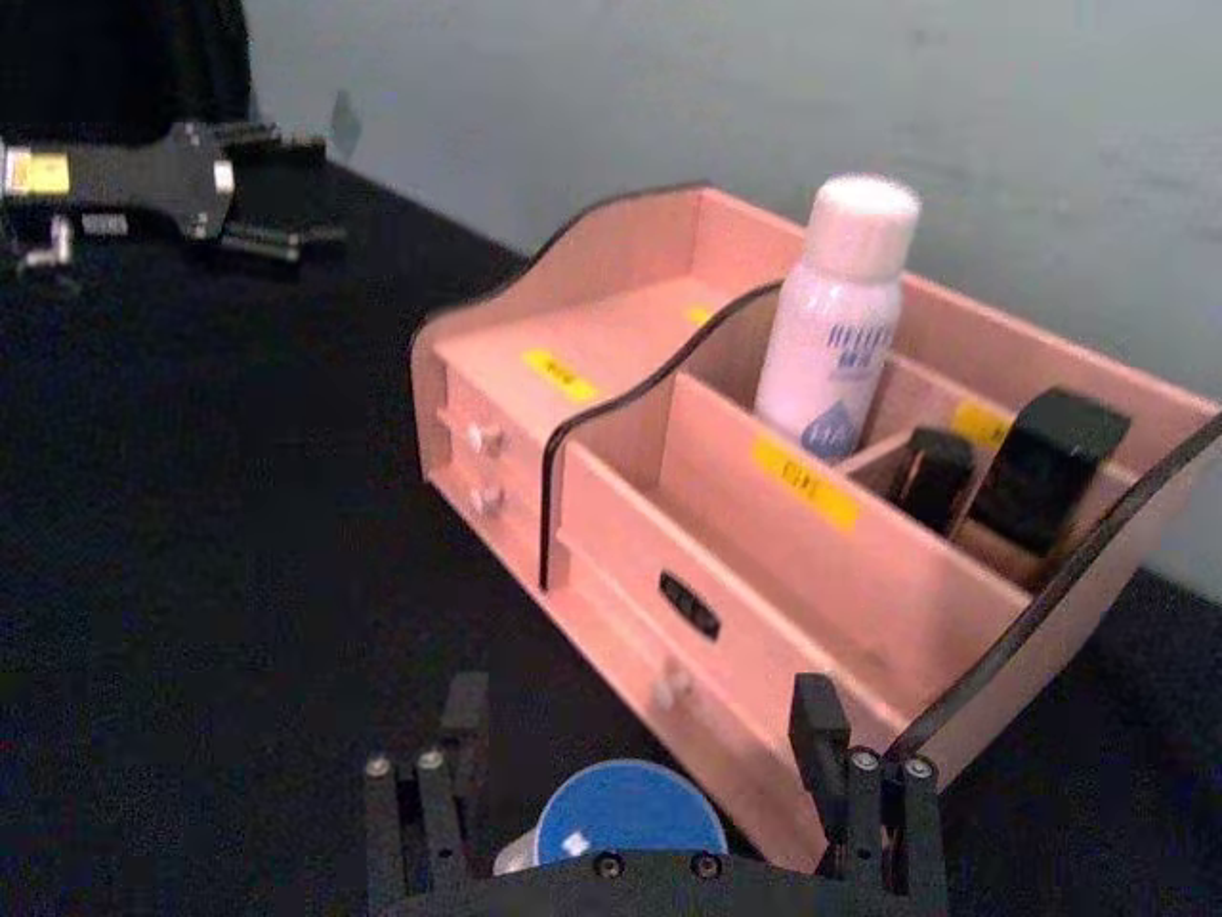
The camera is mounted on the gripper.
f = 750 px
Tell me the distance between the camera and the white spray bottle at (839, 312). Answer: Estimated at 26.2 centimeters.
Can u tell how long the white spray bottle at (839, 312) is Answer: Roughly 9.8 centimeters.
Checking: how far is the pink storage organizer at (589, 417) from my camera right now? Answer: Approximately 30.1 centimeters.
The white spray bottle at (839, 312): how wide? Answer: The white spray bottle at (839, 312): about 4.2 centimeters.
